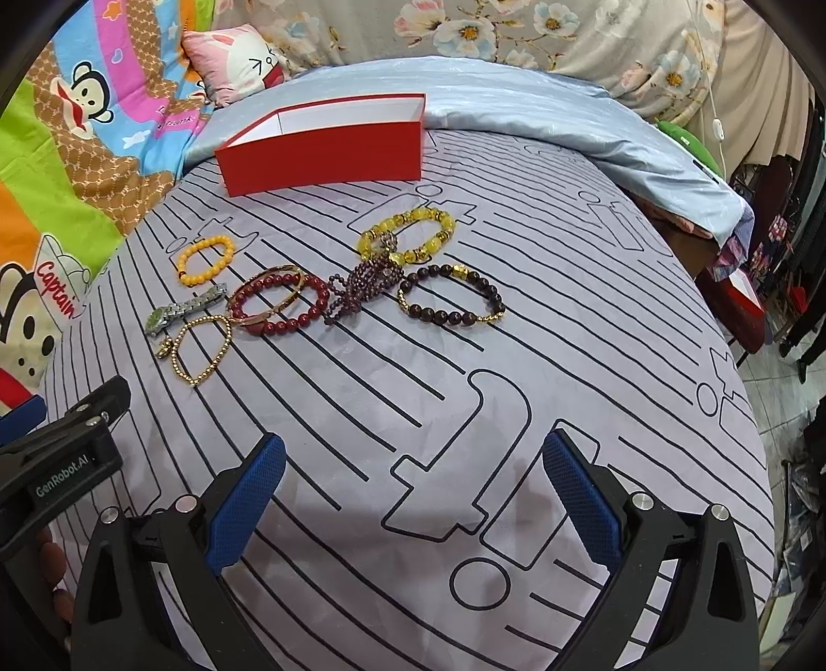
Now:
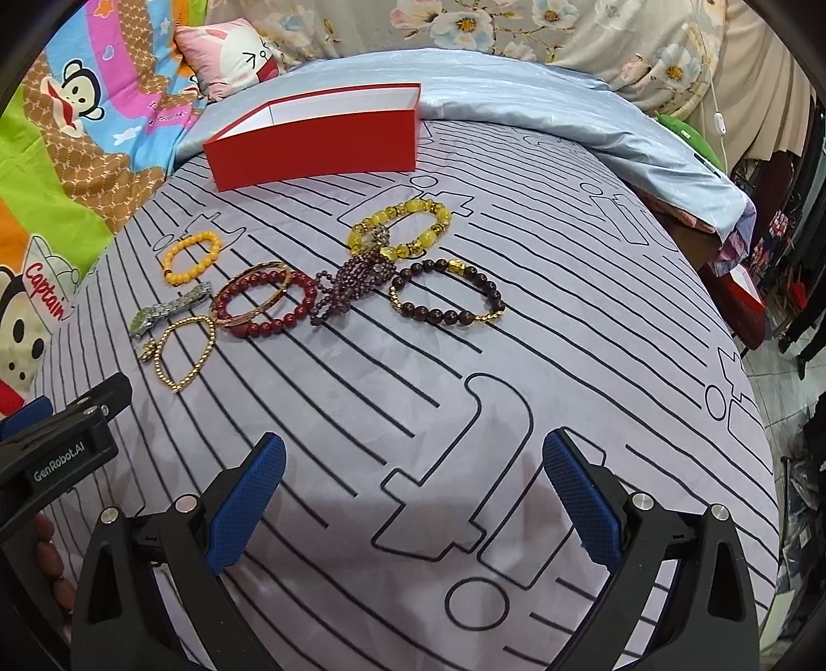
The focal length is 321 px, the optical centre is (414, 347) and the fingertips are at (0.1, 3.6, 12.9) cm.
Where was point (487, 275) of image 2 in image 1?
[489, 279]
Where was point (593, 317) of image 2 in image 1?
[589, 319]
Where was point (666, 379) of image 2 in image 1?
[659, 377]
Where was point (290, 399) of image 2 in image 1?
[305, 393]
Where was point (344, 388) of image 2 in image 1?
[355, 382]
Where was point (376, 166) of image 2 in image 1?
[383, 175]
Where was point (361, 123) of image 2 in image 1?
[368, 134]
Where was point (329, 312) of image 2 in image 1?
[341, 312]
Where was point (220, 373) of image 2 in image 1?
[237, 368]
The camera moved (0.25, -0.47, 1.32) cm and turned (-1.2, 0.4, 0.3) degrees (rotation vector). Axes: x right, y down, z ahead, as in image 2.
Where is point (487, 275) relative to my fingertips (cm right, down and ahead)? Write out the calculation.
Match in image 1: (489, 279)
Lens distortion: small
With the camera's turn undone = (489, 279) rotated by (1.2, -0.4, -0.3) degrees = (487, 272)
Disparity in y = 272 - 275 = -3 px, too small to triangulate
Estimated depth ~ 19.5 cm
Right of the camera ~ 4.6 cm
Down from the camera ~ -4.5 cm
Offset = (right, down, depth) - fingertips = (4.6, -4.5, 19.5) - (0.1, 3.6, 12.9) = (4.5, -8.1, 6.6) cm
Between the fingers? no
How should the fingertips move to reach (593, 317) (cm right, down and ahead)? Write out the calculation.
Match in image 1: (589, 319)
Lens distortion: too large to triangulate
Estimated depth ~ 17.5 cm
Right of the camera ~ 11.0 cm
Down from the camera ~ -1.8 cm
Offset = (right, down, depth) - fingertips = (11.0, -1.8, 17.5) - (0.1, 3.6, 12.9) = (10.9, -5.4, 4.6) cm
Between the fingers? no
